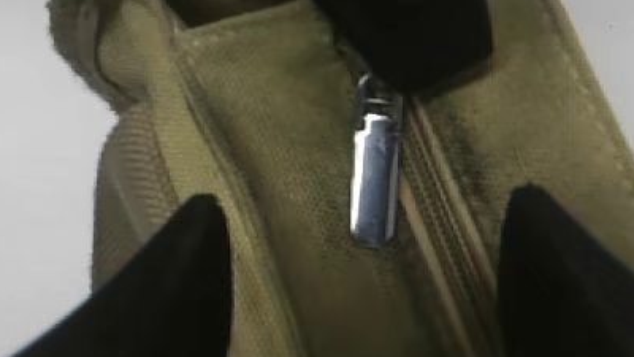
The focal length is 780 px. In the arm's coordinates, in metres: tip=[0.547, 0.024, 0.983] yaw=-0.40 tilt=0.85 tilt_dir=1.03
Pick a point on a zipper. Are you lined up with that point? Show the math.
Zipper: at (444, 203)
Spot straight below the gripper: (349, 279)
Offset right in the picture ~ 0.017 m
Offset up in the picture ~ 0.014 m
Picture right, in the arm's axes = (cos(yaw), sin(yaw)) = (cos(-0.40), sin(-0.40)) = (0.921, -0.389)
Picture up, in the arm's axes = (-sin(yaw), cos(yaw)) = (0.389, 0.921)
Move = offset right * picture right + offset up * picture up = 0.017 * (0.921, -0.389) + 0.014 * (0.389, 0.921) = (0.021, 0.006) m
Target = tip + move = (0.547, 0.024) + (0.021, 0.006) = (0.568, 0.030) m
Length of the move = sqrt(0.021**2 + 0.006**2) = 0.022 m
Lined up (within 0.02 m)? 0.022 >= 0.02, so no
